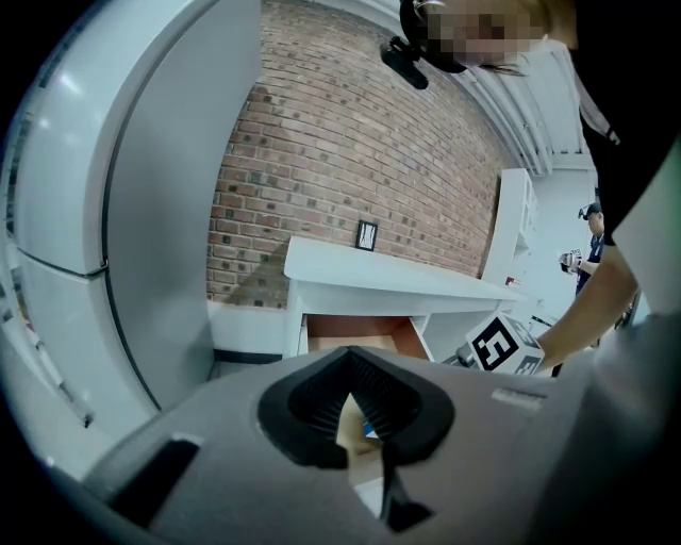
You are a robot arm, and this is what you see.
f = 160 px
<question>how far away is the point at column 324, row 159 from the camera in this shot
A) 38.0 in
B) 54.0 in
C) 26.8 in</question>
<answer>C</answer>
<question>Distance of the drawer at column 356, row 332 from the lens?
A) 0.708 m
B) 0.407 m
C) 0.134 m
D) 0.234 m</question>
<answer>B</answer>
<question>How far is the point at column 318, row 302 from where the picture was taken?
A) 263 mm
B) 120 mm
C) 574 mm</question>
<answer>A</answer>
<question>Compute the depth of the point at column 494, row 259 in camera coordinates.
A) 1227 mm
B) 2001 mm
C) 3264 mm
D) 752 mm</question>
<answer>A</answer>
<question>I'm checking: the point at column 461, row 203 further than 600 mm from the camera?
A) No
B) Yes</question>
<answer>B</answer>
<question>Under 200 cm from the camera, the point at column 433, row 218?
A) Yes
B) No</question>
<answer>A</answer>
